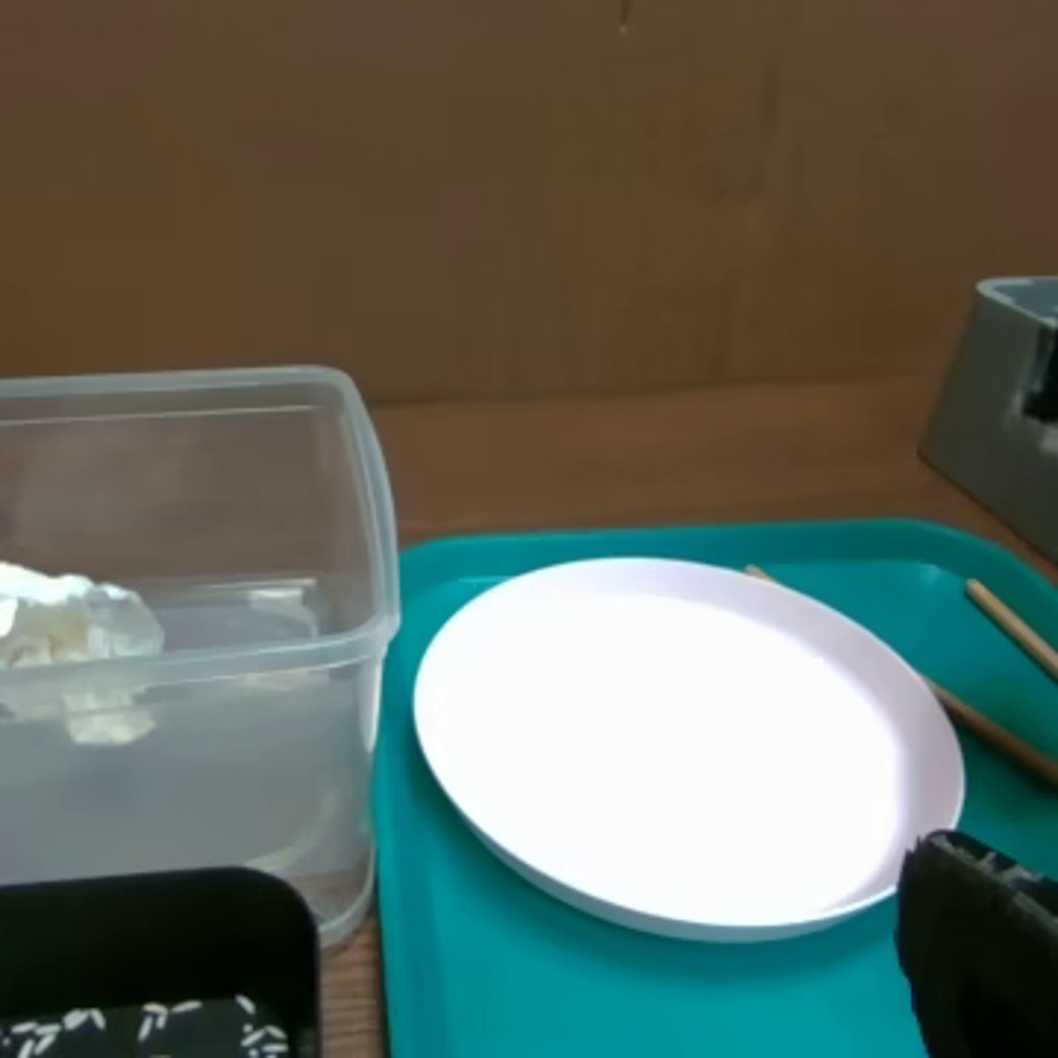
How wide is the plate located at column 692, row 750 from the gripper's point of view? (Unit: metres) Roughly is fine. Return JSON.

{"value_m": 0.18}

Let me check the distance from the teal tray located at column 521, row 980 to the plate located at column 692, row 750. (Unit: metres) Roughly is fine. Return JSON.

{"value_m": 0.11}

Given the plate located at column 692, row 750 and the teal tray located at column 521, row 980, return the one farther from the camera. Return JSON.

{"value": "plate"}

